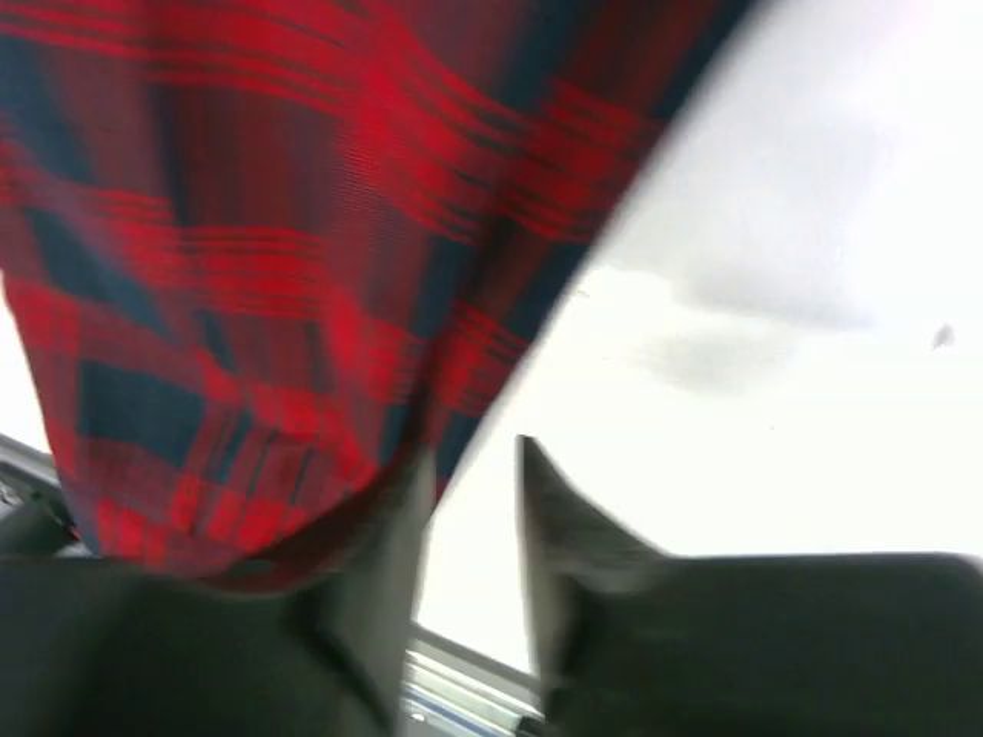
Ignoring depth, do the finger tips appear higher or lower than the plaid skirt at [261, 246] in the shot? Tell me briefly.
The finger tips are lower in the shot.
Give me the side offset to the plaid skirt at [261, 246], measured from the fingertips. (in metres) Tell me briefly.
Maybe 0.071 m to the left.
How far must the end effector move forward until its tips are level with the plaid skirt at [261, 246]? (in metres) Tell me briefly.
The plaid skirt at [261, 246]: 0.079 m.
